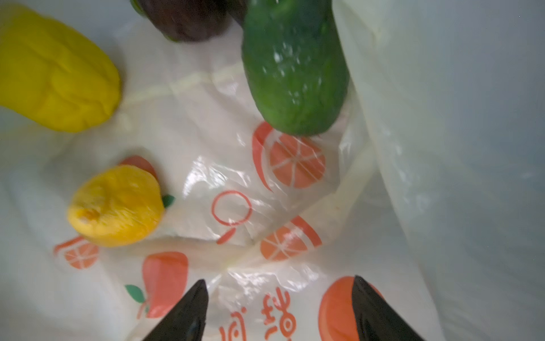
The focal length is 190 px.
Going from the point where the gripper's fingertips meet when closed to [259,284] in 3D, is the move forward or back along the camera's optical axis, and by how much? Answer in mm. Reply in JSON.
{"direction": "forward", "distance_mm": 47}

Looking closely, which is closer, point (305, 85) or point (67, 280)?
point (305, 85)

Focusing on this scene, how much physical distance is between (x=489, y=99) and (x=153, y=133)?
0.825 feet

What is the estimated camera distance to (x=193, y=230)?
0.517ft

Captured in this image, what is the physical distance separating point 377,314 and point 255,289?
0.095 metres

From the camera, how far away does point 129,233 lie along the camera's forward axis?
13.3cm

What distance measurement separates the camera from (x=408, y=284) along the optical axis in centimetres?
13.6

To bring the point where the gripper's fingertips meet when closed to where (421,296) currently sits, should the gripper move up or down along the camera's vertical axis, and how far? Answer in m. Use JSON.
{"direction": "down", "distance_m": 0.028}

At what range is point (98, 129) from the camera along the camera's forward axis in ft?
0.559

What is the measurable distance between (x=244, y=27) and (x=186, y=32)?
6.2 cm

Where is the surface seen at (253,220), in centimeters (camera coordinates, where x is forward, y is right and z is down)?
(15.3, -1.9, 3.2)

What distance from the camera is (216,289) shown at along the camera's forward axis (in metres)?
0.141

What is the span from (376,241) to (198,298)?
4.72 inches

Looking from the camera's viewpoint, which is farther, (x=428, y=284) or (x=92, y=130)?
(x=92, y=130)

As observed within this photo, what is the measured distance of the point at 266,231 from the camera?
0.151 metres

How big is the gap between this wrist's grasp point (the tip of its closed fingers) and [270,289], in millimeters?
54

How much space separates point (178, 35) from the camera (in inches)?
5.39

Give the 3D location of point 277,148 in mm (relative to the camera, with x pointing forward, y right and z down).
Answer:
(147, 1, -20)

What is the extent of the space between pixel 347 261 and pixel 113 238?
16.3 cm

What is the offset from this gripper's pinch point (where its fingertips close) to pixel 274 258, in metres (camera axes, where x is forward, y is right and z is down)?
(0.046, -0.001, 0.005)

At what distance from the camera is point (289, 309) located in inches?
5.42

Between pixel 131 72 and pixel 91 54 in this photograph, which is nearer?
pixel 91 54

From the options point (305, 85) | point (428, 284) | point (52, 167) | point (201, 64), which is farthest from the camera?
point (52, 167)

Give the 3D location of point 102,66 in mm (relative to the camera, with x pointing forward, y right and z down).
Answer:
(142, -129, -77)

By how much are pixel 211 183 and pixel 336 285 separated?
11.9cm

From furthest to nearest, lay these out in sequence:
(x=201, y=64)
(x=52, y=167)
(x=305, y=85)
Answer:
(x=52, y=167)
(x=201, y=64)
(x=305, y=85)

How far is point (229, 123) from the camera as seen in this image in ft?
0.504
